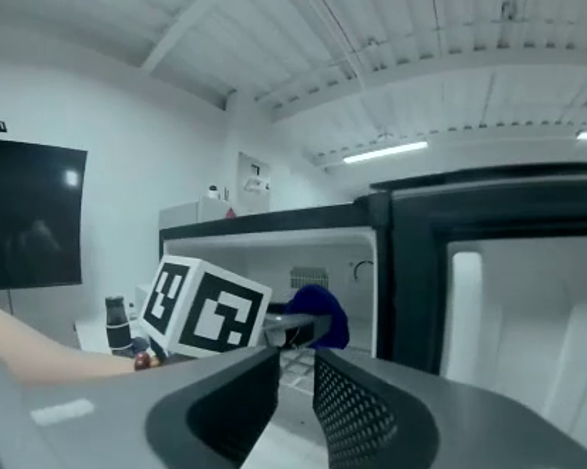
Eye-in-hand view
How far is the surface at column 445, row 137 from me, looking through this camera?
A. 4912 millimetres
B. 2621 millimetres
B
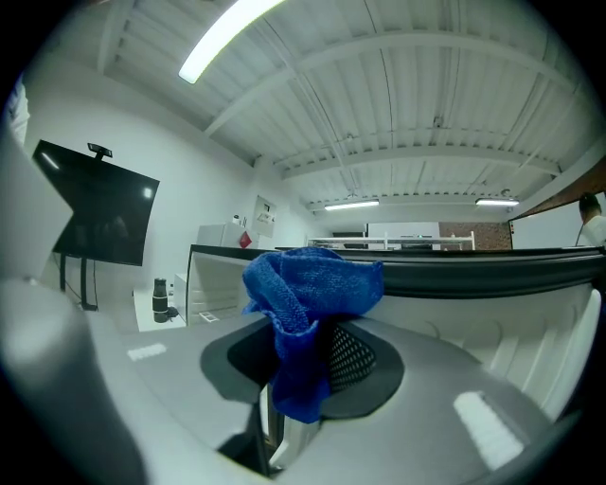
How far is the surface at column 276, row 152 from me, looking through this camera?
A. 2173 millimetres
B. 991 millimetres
A
